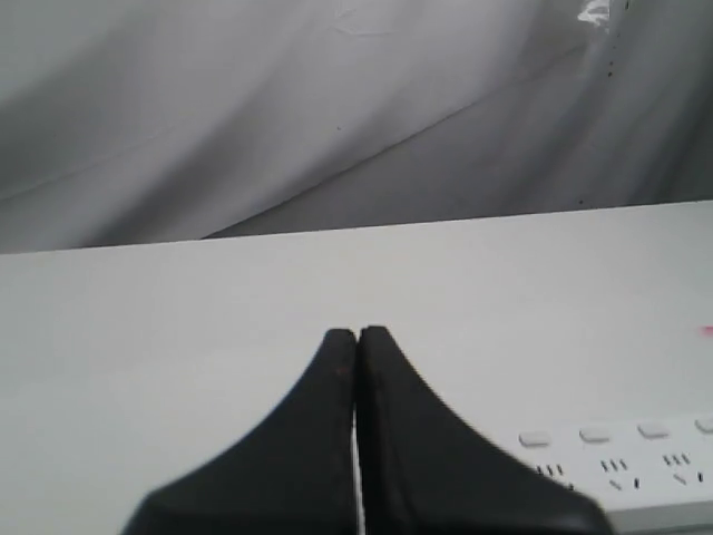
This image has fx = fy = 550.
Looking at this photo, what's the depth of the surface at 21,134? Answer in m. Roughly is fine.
0.77 metres.
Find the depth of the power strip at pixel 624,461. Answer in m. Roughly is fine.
0.35 metres.
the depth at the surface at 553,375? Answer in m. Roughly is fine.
0.47 metres.
